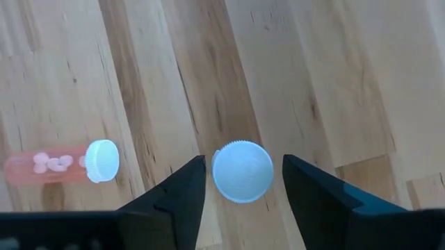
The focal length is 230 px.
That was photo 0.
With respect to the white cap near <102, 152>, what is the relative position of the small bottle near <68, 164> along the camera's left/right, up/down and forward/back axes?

left by 31mm, down by 10mm, forward by 13mm

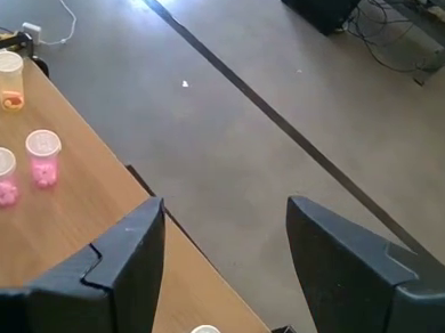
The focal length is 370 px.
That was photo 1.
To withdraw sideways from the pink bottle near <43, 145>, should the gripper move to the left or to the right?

right

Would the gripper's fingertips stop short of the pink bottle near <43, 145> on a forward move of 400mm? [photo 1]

no

